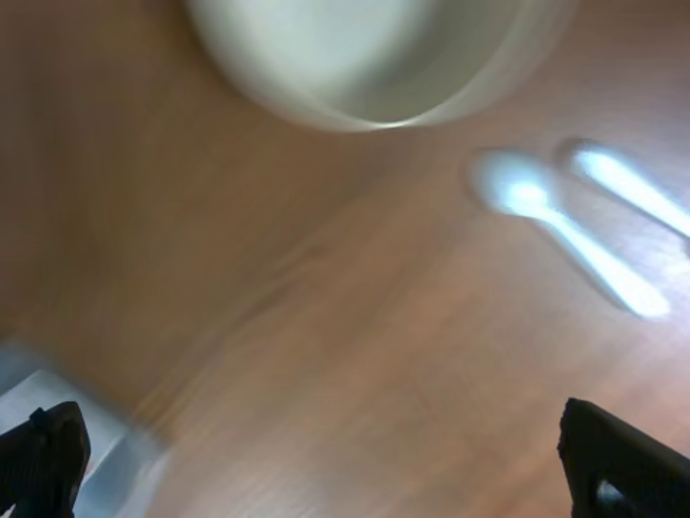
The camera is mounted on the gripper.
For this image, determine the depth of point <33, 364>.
35 cm
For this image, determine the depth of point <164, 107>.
30 cm
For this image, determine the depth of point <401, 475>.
37 cm
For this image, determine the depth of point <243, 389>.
36 cm
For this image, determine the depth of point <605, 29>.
28 cm
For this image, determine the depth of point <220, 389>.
36 cm
